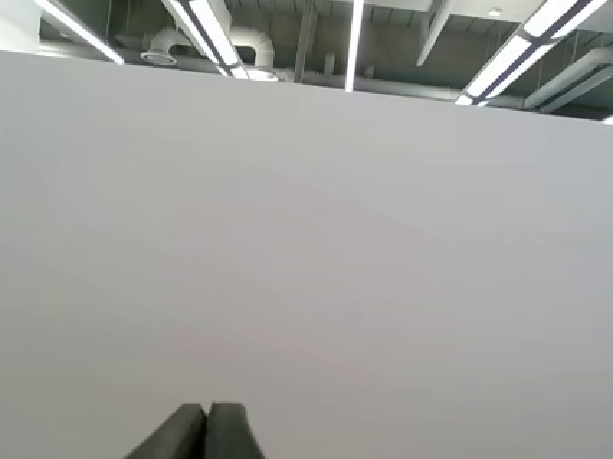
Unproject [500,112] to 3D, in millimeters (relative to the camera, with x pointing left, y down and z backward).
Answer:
(-152, -91, -457)

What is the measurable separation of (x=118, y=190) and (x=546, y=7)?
2.758 meters

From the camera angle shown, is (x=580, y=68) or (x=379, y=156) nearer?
(x=379, y=156)

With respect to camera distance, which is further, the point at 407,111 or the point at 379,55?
the point at 379,55

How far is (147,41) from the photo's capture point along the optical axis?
15.034ft

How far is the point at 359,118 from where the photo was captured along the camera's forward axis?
0.462m

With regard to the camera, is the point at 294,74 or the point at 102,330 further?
the point at 294,74

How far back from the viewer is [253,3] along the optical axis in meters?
4.572

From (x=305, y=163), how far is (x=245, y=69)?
4382 millimetres

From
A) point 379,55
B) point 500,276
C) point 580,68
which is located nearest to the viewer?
point 500,276

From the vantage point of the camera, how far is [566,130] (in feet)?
1.489

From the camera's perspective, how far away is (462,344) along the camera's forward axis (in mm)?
454

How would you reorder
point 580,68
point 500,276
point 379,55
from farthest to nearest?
point 379,55, point 580,68, point 500,276

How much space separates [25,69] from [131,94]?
3.84 inches

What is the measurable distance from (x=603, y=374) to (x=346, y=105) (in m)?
0.299

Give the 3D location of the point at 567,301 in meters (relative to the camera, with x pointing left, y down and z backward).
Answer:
(-0.207, 0.058, -0.451)

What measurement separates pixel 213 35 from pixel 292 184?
3482 mm

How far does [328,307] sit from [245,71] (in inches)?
173.66

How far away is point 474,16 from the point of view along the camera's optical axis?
4.298 m

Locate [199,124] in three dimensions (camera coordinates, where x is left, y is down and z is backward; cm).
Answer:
(8.9, -8.7, -46.7)

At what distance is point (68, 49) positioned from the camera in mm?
4551

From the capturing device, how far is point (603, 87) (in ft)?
15.511

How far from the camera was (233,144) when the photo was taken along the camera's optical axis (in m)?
0.465
